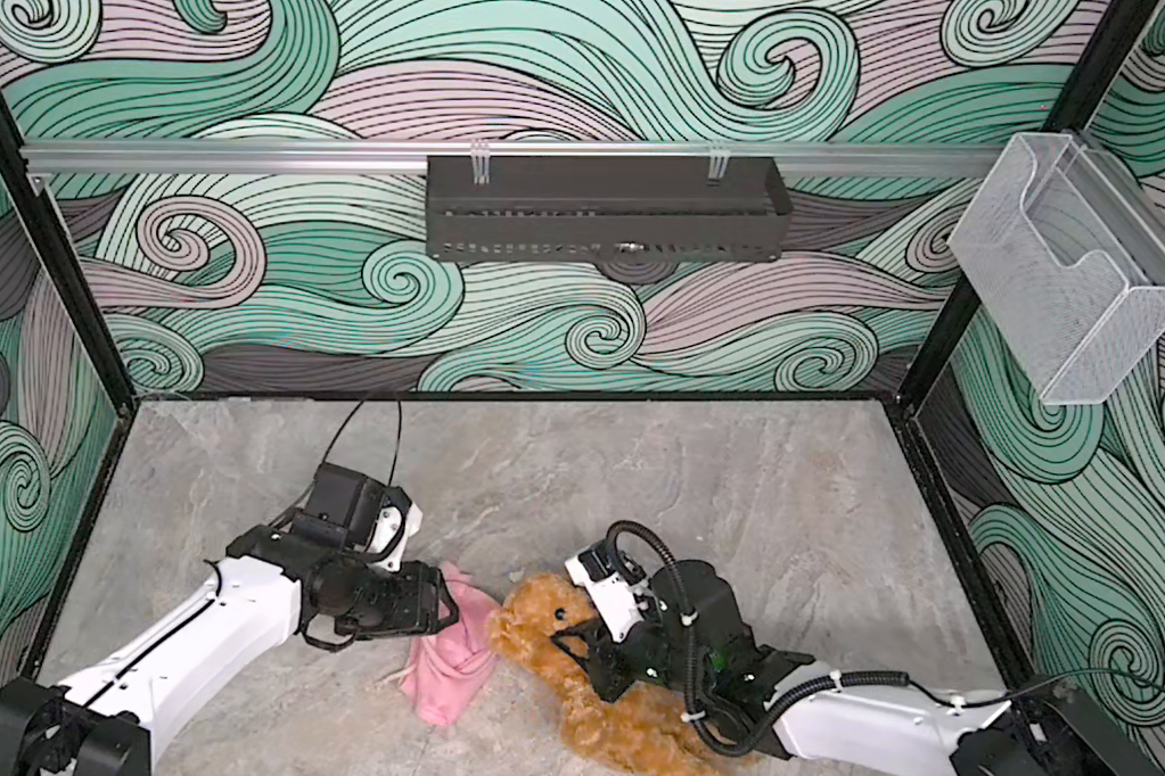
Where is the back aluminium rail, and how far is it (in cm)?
(707, 157), 95.2 cm
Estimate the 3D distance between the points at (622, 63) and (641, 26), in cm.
4.2
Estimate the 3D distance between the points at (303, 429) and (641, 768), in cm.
66.9
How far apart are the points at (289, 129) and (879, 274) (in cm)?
78.9
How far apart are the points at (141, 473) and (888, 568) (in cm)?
99.6
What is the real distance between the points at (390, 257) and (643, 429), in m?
0.431
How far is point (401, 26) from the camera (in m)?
0.877
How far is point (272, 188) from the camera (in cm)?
102.0
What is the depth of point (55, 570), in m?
1.086
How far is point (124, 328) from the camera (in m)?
1.185
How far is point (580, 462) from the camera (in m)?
1.156
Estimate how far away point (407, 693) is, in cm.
92.2
